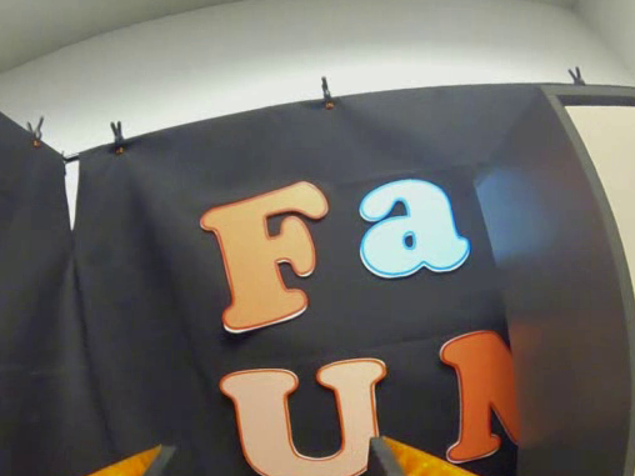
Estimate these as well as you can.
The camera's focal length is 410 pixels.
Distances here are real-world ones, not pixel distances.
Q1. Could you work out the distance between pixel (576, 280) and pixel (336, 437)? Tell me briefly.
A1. Straight-line distance, pixel (576, 280) to pixel (336, 437): 535 mm.

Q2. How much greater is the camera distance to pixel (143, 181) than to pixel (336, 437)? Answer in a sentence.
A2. Compared with pixel (336, 437), pixel (143, 181) is farther from the lens by 185 mm.

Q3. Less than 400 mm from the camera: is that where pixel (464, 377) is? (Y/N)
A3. N.

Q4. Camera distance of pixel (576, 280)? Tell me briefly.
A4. From the lens, pixel (576, 280) is about 383 mm away.

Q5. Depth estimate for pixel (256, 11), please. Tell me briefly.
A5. The range from the camera to pixel (256, 11) is 1695 mm.

